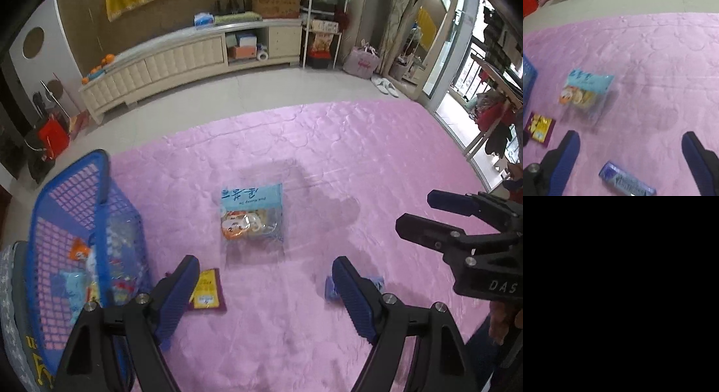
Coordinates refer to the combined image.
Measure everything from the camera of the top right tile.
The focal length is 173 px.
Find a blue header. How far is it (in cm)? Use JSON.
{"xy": [587, 91], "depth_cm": 27.4}
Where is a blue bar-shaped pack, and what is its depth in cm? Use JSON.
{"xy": [626, 184], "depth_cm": 20.2}
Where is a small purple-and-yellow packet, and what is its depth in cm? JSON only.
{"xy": [540, 129], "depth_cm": 29.1}
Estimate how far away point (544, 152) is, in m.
0.271
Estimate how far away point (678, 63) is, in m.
0.300
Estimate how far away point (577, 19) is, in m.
1.250
